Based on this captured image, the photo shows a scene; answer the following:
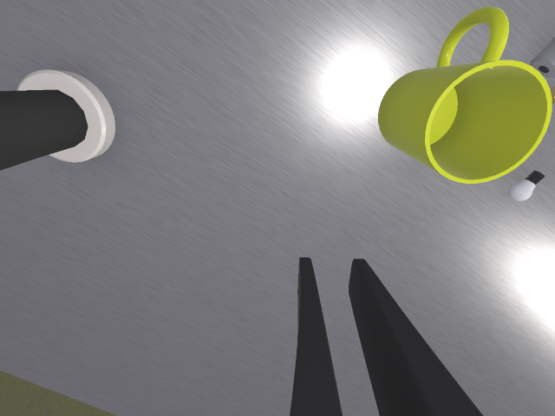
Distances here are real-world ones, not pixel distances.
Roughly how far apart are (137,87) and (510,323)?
56.2 cm

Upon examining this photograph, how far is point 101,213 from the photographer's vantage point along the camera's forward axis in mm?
346

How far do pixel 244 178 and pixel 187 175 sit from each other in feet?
0.213

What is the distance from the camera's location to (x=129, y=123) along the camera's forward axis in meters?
0.301

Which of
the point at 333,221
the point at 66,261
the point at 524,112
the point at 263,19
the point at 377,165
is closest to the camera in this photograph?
the point at 524,112

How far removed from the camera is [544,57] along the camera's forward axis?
24.8 cm

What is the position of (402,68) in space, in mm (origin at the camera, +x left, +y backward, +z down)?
(-121, -272, -135)

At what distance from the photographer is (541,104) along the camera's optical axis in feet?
0.608

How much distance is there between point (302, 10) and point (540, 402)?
679 mm

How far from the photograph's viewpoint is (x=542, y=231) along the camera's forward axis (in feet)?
1.106

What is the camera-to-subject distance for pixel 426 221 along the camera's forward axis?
33.6cm

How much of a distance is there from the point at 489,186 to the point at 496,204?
0.026 meters

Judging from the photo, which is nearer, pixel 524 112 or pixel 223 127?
pixel 524 112

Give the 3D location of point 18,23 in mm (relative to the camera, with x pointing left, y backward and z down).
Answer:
(246, -267, -175)

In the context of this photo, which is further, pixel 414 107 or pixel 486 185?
pixel 486 185

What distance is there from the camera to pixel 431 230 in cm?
34.1

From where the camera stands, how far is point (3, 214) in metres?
0.351
